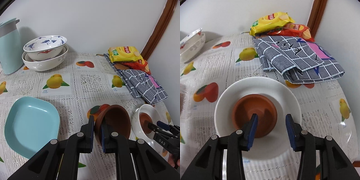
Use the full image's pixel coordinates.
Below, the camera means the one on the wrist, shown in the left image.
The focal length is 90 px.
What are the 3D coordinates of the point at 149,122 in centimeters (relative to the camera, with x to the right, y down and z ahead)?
(17.7, 9.5, 19.4)

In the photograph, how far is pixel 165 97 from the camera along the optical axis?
320 mm

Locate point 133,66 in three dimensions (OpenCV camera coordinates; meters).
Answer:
(0.242, -0.139, 0.430)

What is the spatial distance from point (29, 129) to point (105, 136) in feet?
0.629

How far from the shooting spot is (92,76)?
0.328 meters

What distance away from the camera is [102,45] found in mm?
460

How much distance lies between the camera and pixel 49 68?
275 mm

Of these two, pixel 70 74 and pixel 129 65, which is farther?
pixel 129 65

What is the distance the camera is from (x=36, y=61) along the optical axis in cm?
24.6

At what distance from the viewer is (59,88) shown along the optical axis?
0.259 m

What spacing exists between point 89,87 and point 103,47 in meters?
0.320

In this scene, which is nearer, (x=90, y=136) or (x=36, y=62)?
(x=90, y=136)

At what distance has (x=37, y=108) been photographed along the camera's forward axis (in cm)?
18.6

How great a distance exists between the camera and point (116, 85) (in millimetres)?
336

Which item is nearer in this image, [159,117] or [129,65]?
[159,117]

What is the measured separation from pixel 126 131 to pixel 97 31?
0.465 m

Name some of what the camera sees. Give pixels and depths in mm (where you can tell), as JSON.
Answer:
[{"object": "folded grey checked cloth", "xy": [142, 83]}, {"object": "white bowl", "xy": [149, 111], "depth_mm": 232}, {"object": "brown bowl", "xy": [114, 120], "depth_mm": 131}, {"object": "light blue square plate", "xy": [31, 124], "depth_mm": 162}, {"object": "pale blue jug", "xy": [9, 48]}]

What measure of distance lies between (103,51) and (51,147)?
54.2cm
